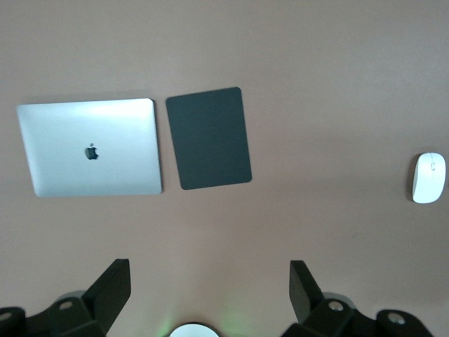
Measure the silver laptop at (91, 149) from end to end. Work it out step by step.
Actual size ≈ 30.8 cm
Endpoints: (26, 152), (157, 146)
Size in the image = √((157 - 26)² + (152 - 146)²) = 131 px
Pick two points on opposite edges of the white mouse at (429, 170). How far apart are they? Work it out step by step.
Actual size ≈ 11.3 cm
Endpoints: (426, 203), (432, 152)
Size in the image = √((432 - 426)² + (203 - 152)²) = 51 px
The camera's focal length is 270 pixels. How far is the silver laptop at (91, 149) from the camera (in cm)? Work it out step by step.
Distance = focal length × actual size / size in the image = 270 × 30.8 / 131 = 63.5 cm
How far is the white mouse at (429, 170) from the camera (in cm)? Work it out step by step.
Distance = focal length × actual size / size in the image = 270 × 11.3 / 51 = 59.8 cm
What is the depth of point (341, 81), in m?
0.559
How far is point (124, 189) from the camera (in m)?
0.626
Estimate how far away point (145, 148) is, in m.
0.597
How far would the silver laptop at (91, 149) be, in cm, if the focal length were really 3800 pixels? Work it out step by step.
Distance = focal length × actual size / size in the image = 3800 × 30.8 / 131 = 893.4 cm
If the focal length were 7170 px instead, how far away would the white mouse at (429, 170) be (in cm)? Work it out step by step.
Distance = focal length × actual size / size in the image = 7170 × 11.3 / 51 = 1588.6 cm
